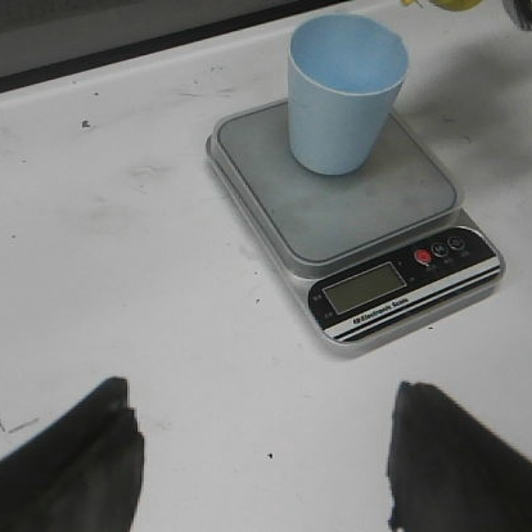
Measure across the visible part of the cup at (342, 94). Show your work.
Physical size ≈ 6.7 cm
Opposite edges: (288, 94), (396, 94)
Apparent size = 396 − 288 = 108 px
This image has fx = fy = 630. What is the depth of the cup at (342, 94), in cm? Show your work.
Distance from the camera = focal length × physical size / apparent size = 630 × 6.7 / 108 = 39.1 cm
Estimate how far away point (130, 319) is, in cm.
40.9
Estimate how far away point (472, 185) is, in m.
0.501
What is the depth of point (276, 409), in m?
0.384
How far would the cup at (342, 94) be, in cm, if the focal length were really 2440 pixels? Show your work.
Distance from the camera = focal length × physical size / apparent size = 2440 × 6.7 / 108 = 151.4 cm
